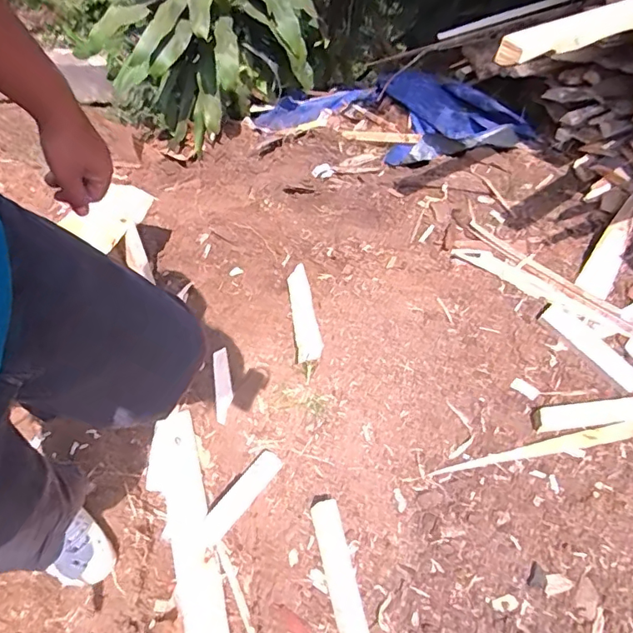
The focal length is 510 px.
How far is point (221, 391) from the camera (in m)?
1.295
